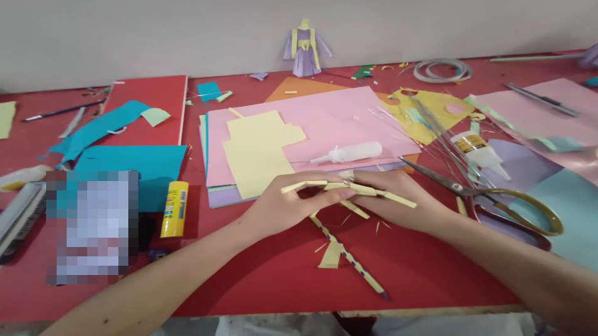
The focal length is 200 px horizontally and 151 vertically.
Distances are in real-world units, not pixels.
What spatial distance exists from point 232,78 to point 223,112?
13.9 cm

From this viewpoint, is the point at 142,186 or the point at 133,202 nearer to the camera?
the point at 133,202

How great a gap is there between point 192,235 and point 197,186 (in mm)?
91

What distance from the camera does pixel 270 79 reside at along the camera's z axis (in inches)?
16.58

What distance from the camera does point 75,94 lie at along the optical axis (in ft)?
1.357

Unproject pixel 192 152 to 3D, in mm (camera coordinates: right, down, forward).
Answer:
(-182, -35, 322)

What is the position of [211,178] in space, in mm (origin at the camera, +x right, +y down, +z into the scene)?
(-134, 21, 287)

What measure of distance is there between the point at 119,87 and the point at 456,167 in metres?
0.653

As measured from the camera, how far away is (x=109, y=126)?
0.332 m

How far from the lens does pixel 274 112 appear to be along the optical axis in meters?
0.358

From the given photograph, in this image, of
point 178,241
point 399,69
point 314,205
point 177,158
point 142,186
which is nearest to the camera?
point 314,205

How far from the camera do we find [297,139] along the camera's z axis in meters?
0.324

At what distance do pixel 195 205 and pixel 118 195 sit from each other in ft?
0.337

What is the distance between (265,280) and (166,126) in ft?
1.188

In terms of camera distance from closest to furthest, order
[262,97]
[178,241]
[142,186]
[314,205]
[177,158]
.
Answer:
[314,205], [178,241], [142,186], [177,158], [262,97]

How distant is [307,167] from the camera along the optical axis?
29.9cm

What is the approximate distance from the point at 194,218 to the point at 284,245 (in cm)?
13.4

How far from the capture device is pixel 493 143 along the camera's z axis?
0.330 m

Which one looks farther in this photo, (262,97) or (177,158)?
(262,97)

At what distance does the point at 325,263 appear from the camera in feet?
0.727

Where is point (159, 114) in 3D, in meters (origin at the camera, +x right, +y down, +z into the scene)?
(-0.262, -0.133, 0.353)

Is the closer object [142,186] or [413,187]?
[413,187]

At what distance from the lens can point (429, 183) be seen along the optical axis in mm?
292
